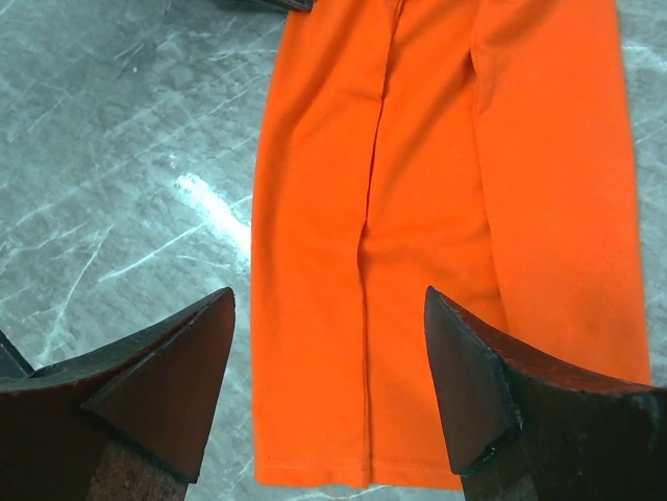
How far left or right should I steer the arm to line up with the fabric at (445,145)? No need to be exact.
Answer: right by 0.07 m
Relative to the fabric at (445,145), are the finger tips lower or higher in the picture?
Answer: lower
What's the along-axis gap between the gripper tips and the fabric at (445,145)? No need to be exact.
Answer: ~0.15 m
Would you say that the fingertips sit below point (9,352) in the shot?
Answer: no
